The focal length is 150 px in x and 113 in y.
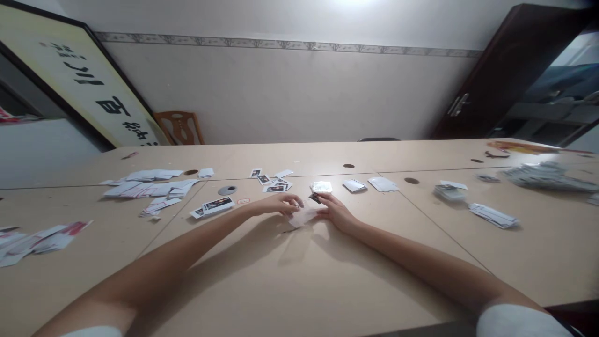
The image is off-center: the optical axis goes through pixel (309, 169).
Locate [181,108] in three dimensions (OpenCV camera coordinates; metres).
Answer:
(-1.434, -0.905, 1.667)

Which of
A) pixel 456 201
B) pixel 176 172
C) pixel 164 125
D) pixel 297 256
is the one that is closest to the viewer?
pixel 297 256

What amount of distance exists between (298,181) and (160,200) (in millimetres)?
464

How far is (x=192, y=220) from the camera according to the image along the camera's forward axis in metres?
0.42

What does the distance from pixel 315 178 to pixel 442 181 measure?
52.8 cm

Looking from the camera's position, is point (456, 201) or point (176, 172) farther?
point (176, 172)

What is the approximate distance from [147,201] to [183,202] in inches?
4.78

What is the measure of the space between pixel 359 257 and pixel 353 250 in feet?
0.06

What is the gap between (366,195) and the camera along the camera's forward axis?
0.52 meters

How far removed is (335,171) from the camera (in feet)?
2.16

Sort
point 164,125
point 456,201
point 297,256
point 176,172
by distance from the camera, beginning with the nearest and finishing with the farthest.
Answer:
point 297,256 < point 456,201 < point 176,172 < point 164,125

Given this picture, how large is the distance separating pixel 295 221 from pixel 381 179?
415mm

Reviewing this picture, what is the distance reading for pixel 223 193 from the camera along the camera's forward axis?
52.0 centimetres

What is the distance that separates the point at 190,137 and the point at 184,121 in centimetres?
25.7

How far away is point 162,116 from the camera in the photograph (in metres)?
1.76

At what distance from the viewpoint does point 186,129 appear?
184.7cm

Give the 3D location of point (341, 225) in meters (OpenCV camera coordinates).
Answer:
(0.077, 0.178, 0.353)

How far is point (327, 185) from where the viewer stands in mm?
553

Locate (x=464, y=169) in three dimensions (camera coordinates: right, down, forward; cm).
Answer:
(75.8, 0.4, 72.2)

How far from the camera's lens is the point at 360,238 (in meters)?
0.33

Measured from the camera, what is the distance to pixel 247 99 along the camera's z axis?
5.855ft

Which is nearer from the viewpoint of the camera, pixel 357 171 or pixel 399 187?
pixel 399 187
